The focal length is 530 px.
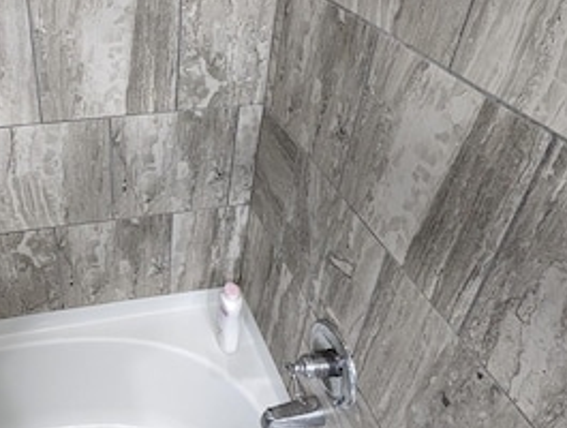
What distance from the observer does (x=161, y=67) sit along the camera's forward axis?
102cm

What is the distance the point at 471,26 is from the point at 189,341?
103 cm

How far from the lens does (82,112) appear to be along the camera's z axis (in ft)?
3.28

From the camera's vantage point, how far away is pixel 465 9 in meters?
0.64

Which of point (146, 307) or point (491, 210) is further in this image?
point (146, 307)

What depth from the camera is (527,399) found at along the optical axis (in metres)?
0.67

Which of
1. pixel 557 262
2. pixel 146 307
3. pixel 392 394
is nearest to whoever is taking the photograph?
pixel 557 262

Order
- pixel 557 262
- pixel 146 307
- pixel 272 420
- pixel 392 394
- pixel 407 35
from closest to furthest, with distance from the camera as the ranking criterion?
pixel 557 262
pixel 407 35
pixel 392 394
pixel 272 420
pixel 146 307

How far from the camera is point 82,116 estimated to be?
3.30 ft

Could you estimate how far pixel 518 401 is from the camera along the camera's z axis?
0.68m

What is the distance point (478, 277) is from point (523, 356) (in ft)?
0.28

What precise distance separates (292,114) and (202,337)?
660 mm

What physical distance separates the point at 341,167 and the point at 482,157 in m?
0.30

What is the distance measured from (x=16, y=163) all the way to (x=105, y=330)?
54 centimetres

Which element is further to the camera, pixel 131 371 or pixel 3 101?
pixel 131 371

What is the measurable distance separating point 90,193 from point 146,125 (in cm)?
21

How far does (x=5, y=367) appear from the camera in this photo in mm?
1271

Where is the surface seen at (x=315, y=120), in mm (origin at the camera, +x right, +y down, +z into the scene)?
(45, -172, 980)

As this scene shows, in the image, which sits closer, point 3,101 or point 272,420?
point 3,101

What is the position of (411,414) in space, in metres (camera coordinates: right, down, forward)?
(0.15, 0.26, 0.86)

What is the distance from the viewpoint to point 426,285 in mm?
782

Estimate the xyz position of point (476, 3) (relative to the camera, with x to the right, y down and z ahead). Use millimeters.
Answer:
(198, -235, 626)

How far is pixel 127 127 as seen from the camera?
3.48ft
